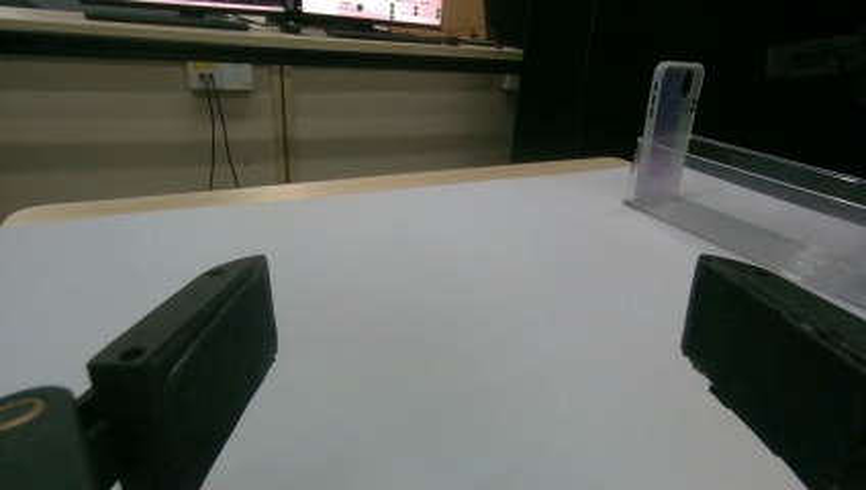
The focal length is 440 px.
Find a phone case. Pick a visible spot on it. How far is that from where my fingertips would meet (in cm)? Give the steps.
Where the fingertips would meet: pixel (474, 270), depth ≈ 11.2 cm
Phone case: pixel (677, 76), depth ≈ 43.9 cm
Ahead = object depth − fingertip depth = 43.9 − 11.2 = 32.7 cm
Right of the fingertips ≈ 23.4 cm
Down from the fingertips ≈ -17.4 cm
Straight-line distance = √(ahead² + right² + down²) = √(32.7² + 23.4² + (-17.4)²) = 43.8 cm
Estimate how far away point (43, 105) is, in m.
1.073
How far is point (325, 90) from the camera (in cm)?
144.3
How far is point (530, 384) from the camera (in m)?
0.227
